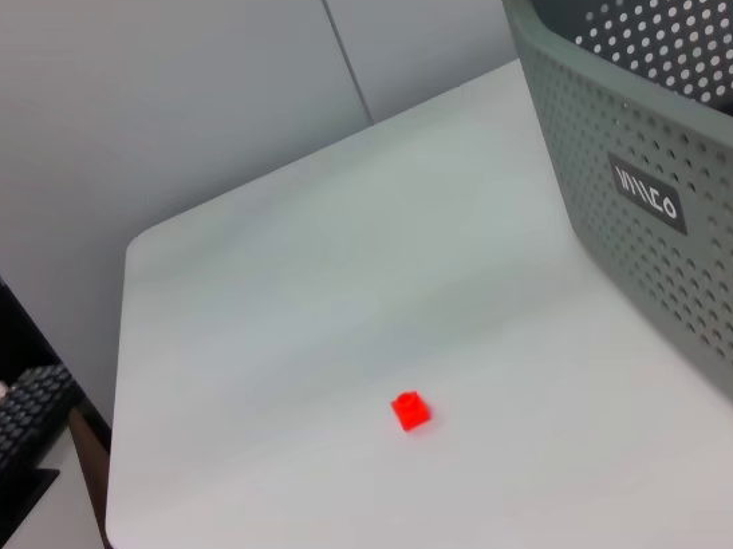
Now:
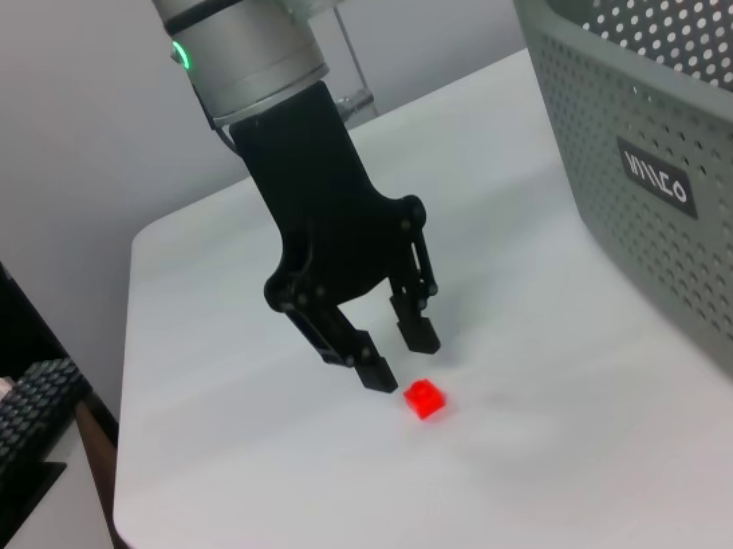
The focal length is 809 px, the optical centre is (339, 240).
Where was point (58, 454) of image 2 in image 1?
[51, 461]
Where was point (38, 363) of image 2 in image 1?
[31, 369]
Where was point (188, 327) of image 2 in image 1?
[181, 336]
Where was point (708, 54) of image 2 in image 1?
[700, 67]
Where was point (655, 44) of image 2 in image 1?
[648, 58]
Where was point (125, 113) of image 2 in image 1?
[120, 120]
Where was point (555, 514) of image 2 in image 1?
[545, 528]
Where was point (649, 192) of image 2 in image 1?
[639, 207]
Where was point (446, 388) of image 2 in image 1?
[432, 401]
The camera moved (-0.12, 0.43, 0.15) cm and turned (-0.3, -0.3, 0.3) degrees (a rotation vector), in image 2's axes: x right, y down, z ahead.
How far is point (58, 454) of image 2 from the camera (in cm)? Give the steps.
Match in image 1: (51, 461)
Lens distortion: small
Corrected for the turn = (51, 461) rotated by (0.3, 0.3, -0.3) degrees = (57, 458)
Parallax in y = 458 − 454 = 4 px, too small to triangulate
Depth ≈ 92.6 cm
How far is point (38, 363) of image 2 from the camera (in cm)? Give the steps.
Match in image 1: (31, 369)
Lens distortion: small
Corrected for the turn = (31, 369) rotated by (0.3, 0.3, -0.3) degrees = (37, 366)
Parallax in y = 366 − 363 = 3 px, too small to triangulate
Depth ≈ 105.4 cm
